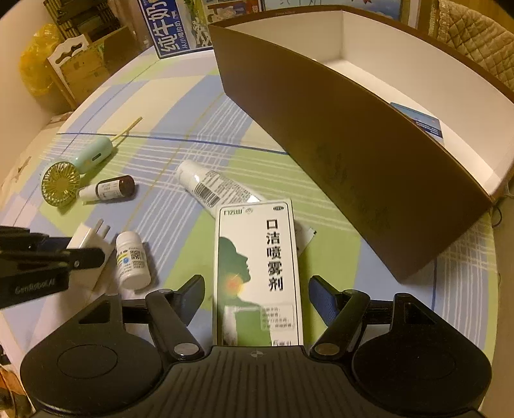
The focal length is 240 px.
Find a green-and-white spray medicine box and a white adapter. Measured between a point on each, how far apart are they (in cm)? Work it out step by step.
Green-and-white spray medicine box: at (257, 306), depth ~ 12.7 cm
White adapter: at (86, 237), depth ~ 17.8 cm
Difference across the image ~ 15.8 cm
Depth difference = 17.8 - 12.7 = 5.1 cm
Distance = sqrt(difference across the image**2 + depth difference**2) = sqrt(15.8**2 + 5.1**2) = 16.6 cm
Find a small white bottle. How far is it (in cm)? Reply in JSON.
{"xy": [131, 257], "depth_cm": 17.6}
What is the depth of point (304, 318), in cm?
16.3
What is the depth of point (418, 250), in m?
0.127
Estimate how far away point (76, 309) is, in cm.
18.1
